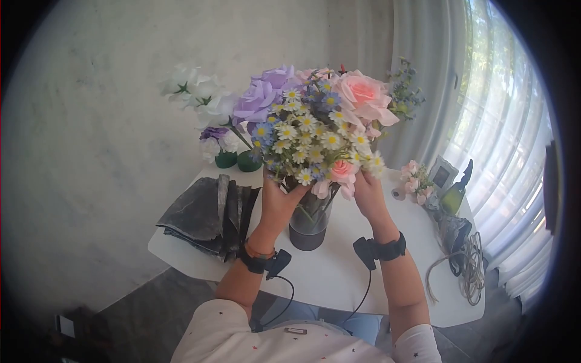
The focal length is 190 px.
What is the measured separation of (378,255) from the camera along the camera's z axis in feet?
0.927

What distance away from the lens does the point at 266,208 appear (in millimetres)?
313

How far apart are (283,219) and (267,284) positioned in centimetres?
21.4

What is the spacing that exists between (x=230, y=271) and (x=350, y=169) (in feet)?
0.978

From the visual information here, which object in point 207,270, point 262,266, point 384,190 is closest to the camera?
point 262,266

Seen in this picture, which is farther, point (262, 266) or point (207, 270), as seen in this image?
point (207, 270)

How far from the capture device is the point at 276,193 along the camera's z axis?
0.989 feet

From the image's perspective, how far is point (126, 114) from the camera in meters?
0.593

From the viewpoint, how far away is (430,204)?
0.443 meters

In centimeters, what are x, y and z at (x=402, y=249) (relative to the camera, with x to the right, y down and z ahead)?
(22.2, 10.6, 25.1)

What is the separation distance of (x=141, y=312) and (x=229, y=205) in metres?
1.294

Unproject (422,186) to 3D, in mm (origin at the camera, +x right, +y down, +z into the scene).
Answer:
(532, -5, 507)

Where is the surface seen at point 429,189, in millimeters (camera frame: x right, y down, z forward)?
(520, 7, 459)

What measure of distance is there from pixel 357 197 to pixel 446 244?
433mm

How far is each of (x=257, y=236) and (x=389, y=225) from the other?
22.9 cm

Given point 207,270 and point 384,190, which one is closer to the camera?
point 207,270

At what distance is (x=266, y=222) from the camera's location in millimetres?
315

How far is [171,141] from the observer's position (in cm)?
74.9

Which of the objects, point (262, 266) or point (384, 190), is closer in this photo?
point (262, 266)

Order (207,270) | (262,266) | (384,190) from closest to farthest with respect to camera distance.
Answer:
(262,266)
(207,270)
(384,190)

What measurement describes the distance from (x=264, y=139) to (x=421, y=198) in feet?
1.884

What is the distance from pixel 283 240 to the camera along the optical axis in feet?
1.631

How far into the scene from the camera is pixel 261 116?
0.229 meters
